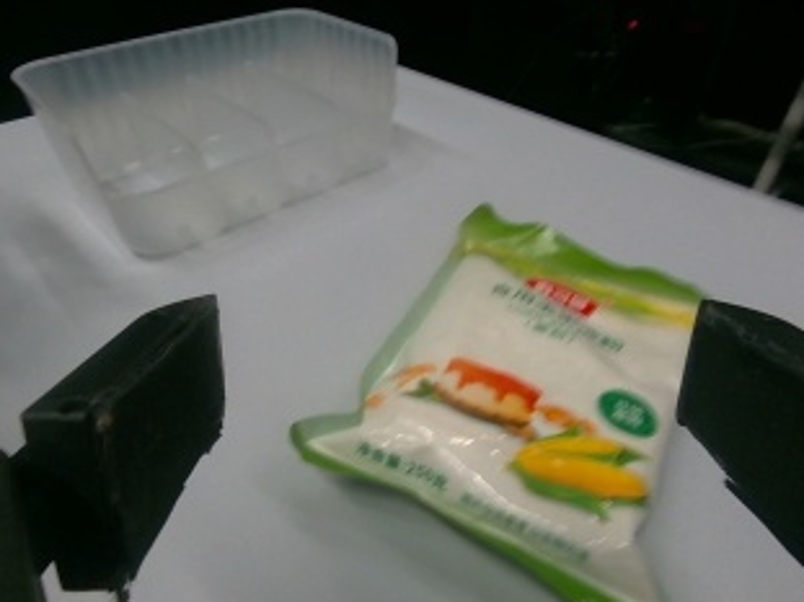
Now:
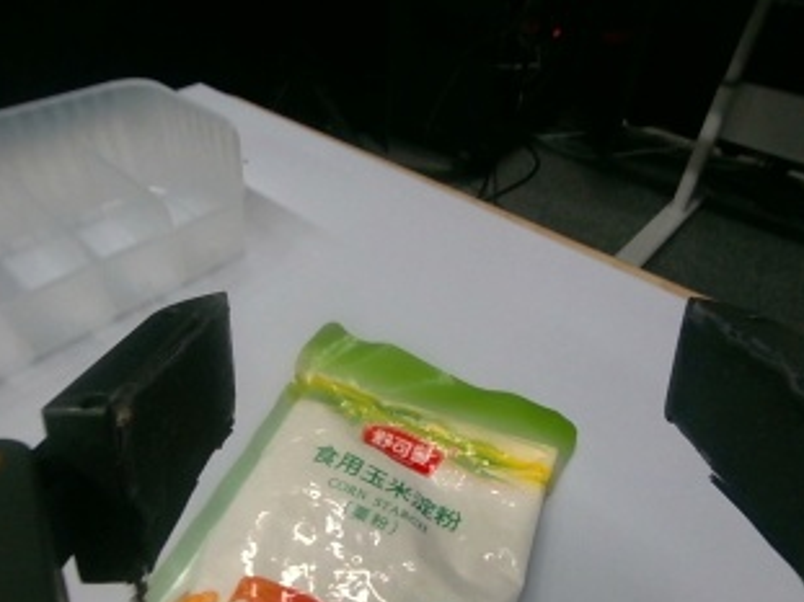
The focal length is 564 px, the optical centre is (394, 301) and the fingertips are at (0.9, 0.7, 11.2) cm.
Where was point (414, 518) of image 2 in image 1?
[586, 336]
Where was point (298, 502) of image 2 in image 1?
[486, 316]
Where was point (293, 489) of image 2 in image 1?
[479, 308]
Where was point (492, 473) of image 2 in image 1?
[645, 318]
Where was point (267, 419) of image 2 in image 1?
[438, 272]
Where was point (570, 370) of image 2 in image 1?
[699, 258]
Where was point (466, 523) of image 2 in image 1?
[629, 346]
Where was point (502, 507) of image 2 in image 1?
[659, 339]
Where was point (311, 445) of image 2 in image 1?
[487, 283]
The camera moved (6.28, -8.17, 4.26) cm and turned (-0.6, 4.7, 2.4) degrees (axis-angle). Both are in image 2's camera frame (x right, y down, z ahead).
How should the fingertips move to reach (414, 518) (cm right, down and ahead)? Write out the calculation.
Match in image 1: (586, 336)
Lens distortion: small
Corrected for the turn = (586, 336) rotated by (0.6, -4.7, -2.4) degrees = (537, 322)
Parallax in y = 322 − 518 = -196 px
Pixels from centre = 322 − 301 = 21 px
Depth = (focal length × move down − pixels from centre × move ahead) ÷ parallax = (564 × (-8.17) − 21 × 4.26) ÷ (-196) = (-4607.88 − 89.46) ÷ (-196) = -4697.34 ÷ (-196) = 24.0 cm
Right of the camera = (x − centre x) × depth ÷ focal length = (414 − 394) × 24.0 ÷ 564 = 0.9 cm
Down from the camera = (y − centre y) × depth ÷ focal length = (518 − 301) × 24.0 ÷ 564 = 9.2 cm
From the fingertips = (right, down, depth) − fingertips = (0.9, 9.2, 24.0) − (0.9, 0.7, 11.2) = (0.0, 8.5, 12.8) cm
Between the fingers? no
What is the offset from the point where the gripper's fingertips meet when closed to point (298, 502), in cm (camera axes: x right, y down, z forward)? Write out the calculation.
Match in image 1: (486, 316)
Lens distortion: small
Corrected for the turn = (486, 316) rotated by (0.6, -4.7, -2.4) degrees = (439, 307)
Parallax in y = 307 − 502 = -195 px
Pixels from centre = 307 − 301 = 6 px
Depth = (focal length × move down − pixels from centre × move ahead) ÷ parallax = (564 × (-8.17) − 6 × 4.26) ÷ (-195) = (-4607.88 − 25.56) ÷ (-195) = -4633.44 ÷ (-195) = 23.8 cm
Right of the camera = (x − centre x) × depth ÷ focal length = (298 − 394) × 23.8 ÷ 564 = -4.1 cm
Down from the camera = (y − centre y) × depth ÷ focal length = (502 − 301) × 23.8 ÷ 564 = 8.5 cm
From the fingertips = (right, down, depth) − fingertips = (-4.1, 8.5, 23.8) − (0.9, 0.7, 11.2) = (-5.0, 7.8, 12.6) cm
Between the fingers? no
